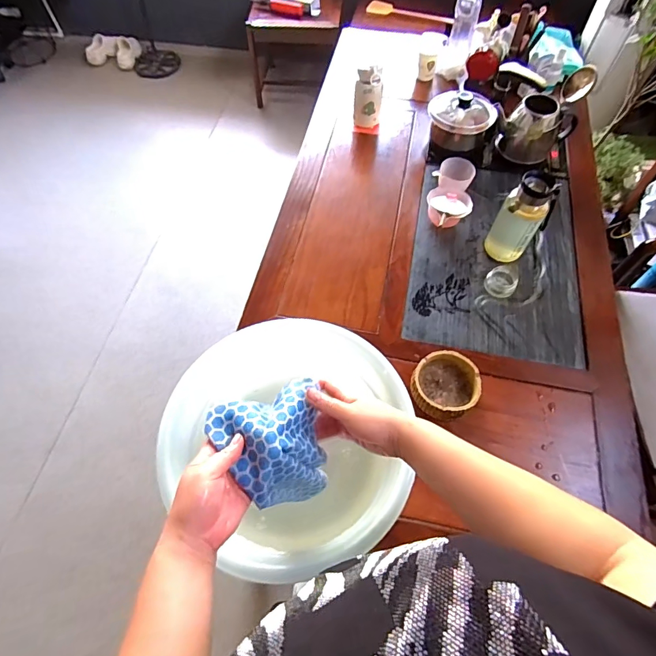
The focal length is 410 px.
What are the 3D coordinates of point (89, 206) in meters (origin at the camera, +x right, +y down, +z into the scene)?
(-1.086, -0.554, 1.848)

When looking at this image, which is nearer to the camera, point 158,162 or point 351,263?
point 351,263

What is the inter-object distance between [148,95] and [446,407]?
2430mm

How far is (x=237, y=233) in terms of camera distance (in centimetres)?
189.1

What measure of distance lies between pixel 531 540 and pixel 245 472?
0.295m

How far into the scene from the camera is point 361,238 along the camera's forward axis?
95.1 centimetres

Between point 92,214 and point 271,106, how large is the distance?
3.556 ft

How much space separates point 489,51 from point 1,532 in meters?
2.004

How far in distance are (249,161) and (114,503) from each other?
164.6cm

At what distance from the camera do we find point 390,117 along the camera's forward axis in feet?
4.278

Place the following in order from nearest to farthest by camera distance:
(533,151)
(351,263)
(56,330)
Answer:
(351,263) → (533,151) → (56,330)

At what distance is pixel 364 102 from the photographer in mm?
1066

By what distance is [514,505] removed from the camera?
390 mm

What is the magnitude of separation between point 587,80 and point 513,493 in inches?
37.68

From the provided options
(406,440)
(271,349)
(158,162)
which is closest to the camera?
(406,440)

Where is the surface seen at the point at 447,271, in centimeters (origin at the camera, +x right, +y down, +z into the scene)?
(26.8, -12.8, 91.6)

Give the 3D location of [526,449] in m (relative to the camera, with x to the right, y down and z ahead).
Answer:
(0.345, 0.213, 0.709)

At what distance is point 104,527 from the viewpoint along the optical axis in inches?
54.53

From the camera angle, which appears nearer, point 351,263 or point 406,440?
point 406,440

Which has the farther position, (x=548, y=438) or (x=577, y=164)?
(x=577, y=164)

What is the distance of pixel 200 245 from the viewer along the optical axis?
1858 mm

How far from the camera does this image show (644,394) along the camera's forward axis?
1.042 m

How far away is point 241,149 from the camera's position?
2.144 metres
